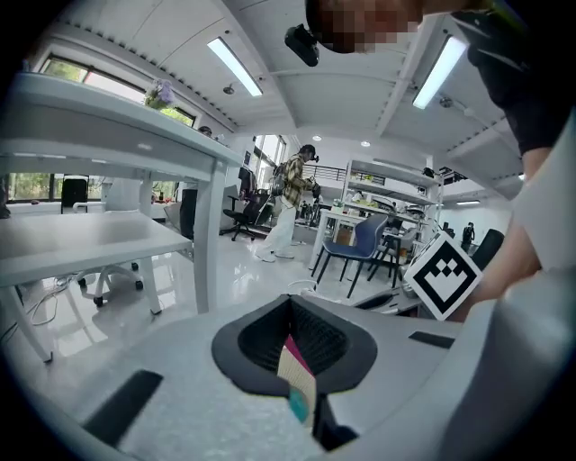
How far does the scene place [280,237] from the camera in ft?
5.649

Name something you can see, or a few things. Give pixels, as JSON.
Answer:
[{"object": "dark short sleeve", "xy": [530, 81]}]

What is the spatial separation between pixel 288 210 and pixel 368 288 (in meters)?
1.357

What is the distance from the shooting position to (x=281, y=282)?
1.248 meters

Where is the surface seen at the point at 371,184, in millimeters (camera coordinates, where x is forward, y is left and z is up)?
(2144, -1482, 783)

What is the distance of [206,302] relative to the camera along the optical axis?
0.945 feet

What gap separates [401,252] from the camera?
1.601m

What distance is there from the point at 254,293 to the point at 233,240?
139.4 cm

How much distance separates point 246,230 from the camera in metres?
2.626

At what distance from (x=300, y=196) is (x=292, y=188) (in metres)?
0.141

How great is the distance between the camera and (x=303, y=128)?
2.862 metres

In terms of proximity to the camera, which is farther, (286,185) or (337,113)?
(337,113)

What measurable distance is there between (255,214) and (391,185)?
6089 millimetres

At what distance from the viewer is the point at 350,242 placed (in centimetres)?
249.9

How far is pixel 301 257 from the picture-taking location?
2.035 metres

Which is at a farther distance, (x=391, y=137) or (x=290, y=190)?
(x=391, y=137)

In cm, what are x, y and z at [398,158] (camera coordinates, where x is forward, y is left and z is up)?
(578.5, -603.9, 379.3)

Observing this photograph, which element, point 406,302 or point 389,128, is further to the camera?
point 389,128
